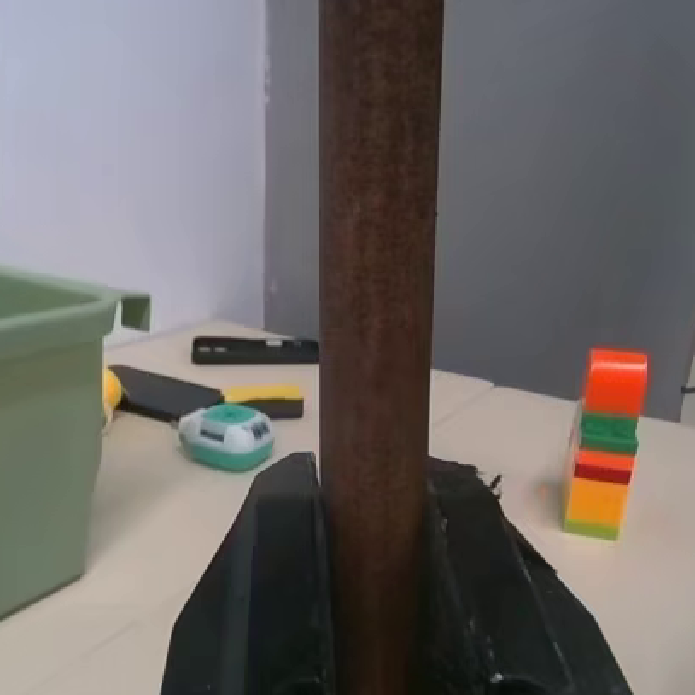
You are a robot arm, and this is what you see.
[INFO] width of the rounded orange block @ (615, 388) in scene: 3.2 cm
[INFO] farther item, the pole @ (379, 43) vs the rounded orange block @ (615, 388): the rounded orange block
